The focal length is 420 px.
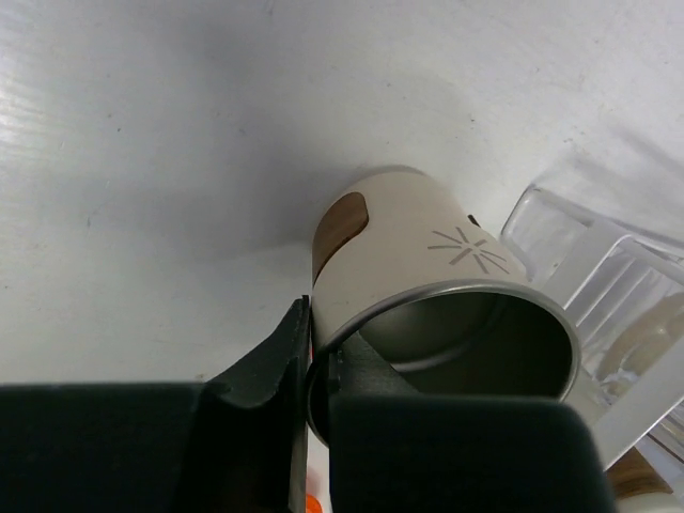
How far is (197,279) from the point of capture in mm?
166

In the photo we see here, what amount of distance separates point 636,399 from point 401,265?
0.124m

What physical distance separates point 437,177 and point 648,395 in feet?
0.392

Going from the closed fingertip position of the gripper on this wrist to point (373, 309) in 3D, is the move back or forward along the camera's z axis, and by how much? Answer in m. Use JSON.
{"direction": "back", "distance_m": 0.049}

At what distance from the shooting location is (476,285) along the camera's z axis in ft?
0.327

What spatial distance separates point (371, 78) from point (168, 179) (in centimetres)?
7.9

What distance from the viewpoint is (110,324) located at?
0.161 meters

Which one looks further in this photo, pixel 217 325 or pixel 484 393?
pixel 217 325

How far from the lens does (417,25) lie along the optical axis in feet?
0.473

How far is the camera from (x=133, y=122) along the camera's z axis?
12.5 cm

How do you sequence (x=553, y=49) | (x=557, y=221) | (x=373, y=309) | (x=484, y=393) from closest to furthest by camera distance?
(x=484, y=393)
(x=373, y=309)
(x=553, y=49)
(x=557, y=221)

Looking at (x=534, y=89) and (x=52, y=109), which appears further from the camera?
(x=534, y=89)

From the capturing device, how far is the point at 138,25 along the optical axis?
0.112 metres

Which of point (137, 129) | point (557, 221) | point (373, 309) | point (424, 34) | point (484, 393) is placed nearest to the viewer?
point (484, 393)

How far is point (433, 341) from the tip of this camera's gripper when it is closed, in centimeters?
4.9

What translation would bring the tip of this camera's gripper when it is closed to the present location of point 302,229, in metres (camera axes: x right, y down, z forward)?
(-0.010, -0.030, 0.024)

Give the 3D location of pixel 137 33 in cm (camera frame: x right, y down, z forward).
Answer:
(-5.5, -6.2, 11.3)

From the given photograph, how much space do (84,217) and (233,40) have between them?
0.074m

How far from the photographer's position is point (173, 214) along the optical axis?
147 millimetres

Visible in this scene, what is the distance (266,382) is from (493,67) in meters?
0.154

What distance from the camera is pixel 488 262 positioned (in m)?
0.111

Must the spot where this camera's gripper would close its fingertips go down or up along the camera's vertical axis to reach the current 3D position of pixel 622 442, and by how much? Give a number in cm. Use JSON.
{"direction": "down", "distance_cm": 5.5}

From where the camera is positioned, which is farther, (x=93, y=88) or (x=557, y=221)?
(x=557, y=221)

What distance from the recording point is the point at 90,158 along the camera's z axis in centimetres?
12.6

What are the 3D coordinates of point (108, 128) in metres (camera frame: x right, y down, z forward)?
(-0.069, -0.039, 0.123)

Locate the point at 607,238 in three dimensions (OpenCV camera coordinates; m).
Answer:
(0.116, -0.009, 0.180)

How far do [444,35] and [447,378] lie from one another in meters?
0.128
